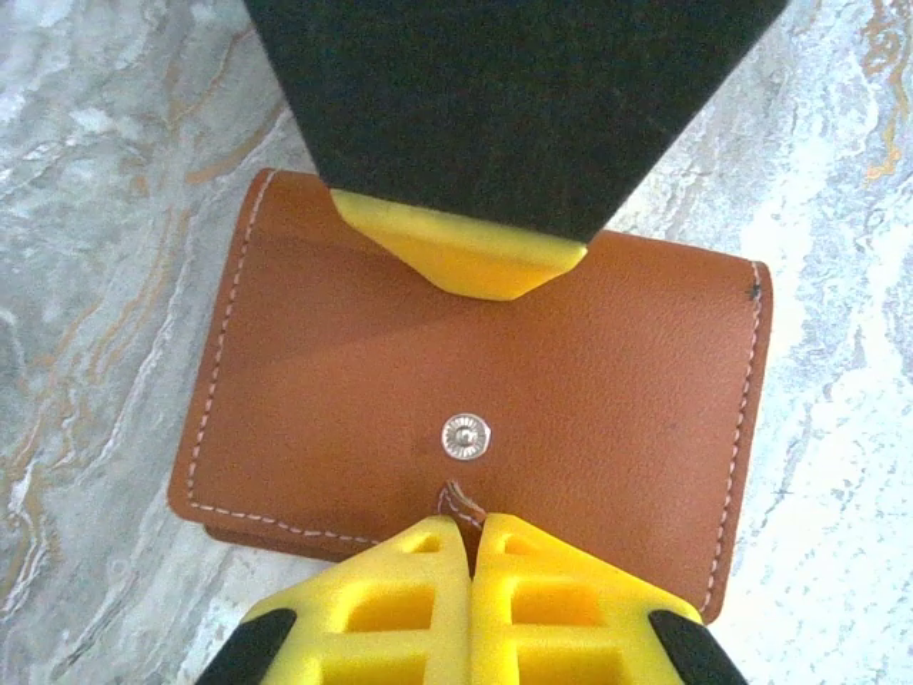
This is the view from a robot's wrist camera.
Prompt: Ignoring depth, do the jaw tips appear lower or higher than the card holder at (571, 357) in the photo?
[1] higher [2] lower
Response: 2

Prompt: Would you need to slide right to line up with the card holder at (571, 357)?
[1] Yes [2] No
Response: 1

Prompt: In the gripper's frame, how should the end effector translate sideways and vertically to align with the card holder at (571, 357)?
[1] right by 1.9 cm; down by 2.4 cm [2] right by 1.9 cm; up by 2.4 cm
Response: 2

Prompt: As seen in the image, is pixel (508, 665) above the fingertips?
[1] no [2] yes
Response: 1

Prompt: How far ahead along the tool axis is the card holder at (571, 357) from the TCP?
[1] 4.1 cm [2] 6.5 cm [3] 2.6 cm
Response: 3

